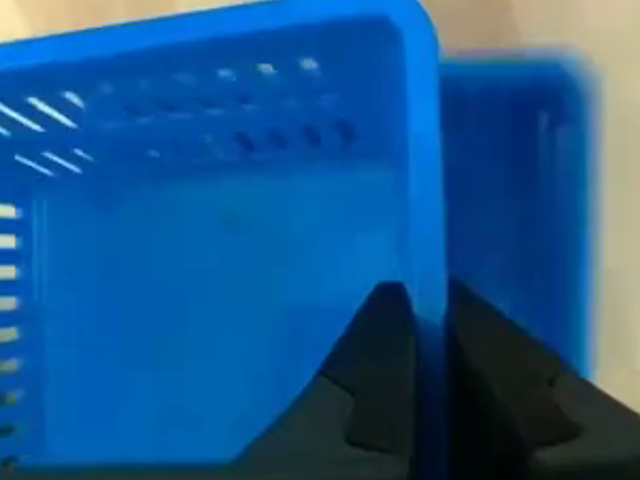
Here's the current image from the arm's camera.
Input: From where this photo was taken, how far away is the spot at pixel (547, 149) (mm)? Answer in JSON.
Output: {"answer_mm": 192}
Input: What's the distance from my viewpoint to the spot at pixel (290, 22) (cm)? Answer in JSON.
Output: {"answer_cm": 10}
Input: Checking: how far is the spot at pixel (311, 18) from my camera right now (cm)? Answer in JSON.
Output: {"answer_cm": 10}
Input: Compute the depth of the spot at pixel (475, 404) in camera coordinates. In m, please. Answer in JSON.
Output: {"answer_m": 0.07}
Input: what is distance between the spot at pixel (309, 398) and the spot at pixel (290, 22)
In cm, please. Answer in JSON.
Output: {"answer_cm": 6}
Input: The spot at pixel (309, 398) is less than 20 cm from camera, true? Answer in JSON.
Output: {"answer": true}
